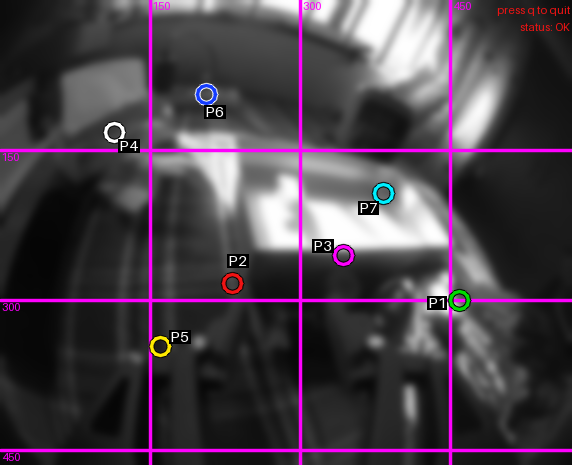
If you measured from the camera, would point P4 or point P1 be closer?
Point P4.
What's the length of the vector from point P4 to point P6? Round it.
9 in.
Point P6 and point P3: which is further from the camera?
Point P6.
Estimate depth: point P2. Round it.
6 in.
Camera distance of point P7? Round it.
10 in.
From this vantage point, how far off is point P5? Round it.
4 in.
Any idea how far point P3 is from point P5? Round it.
5 in.
